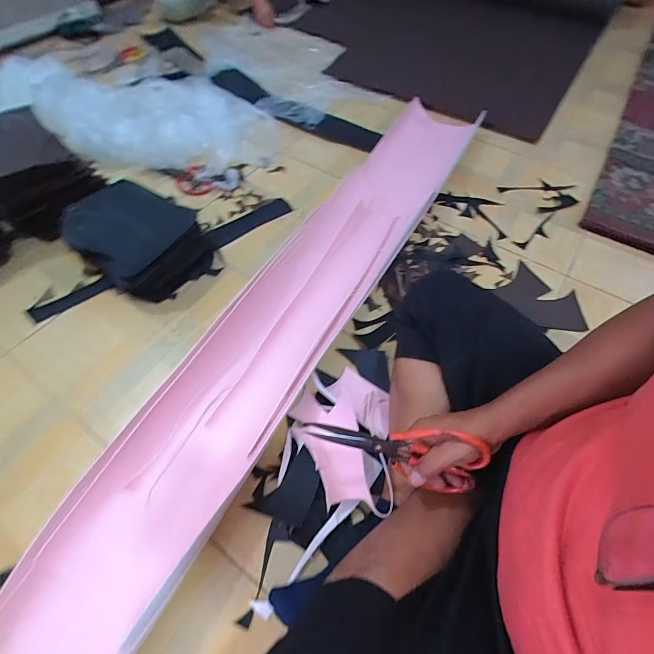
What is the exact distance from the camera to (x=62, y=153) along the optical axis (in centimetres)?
83.7

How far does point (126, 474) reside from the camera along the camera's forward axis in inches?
20.51

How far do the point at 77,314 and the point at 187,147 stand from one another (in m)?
0.52

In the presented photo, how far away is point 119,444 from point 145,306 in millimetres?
292

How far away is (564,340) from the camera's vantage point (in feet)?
2.27

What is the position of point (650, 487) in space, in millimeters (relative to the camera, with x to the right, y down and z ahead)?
(201, 100, 226)

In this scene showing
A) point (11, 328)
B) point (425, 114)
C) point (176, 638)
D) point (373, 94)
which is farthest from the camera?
point (373, 94)

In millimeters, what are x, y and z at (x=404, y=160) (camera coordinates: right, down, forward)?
(220, -471, 1032)

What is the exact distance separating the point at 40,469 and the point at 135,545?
8.09 inches

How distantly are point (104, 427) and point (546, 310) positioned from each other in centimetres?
83.8

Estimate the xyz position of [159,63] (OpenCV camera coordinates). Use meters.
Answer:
(-0.625, -0.982, 1.358)

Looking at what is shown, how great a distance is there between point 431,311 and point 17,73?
5.017ft

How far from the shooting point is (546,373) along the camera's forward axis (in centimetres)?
40.5

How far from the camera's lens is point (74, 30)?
1.53m

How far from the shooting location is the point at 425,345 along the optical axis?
0.57 m

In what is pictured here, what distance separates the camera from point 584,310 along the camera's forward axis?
722mm

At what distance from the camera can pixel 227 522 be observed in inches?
20.40

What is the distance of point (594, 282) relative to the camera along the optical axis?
75.9cm

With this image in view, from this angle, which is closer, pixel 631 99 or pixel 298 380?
pixel 298 380

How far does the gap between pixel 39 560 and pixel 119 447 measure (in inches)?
5.85

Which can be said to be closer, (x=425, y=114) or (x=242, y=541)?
(x=242, y=541)

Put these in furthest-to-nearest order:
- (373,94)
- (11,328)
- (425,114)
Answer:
(373,94)
(425,114)
(11,328)

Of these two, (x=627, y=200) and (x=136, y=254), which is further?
(x=627, y=200)
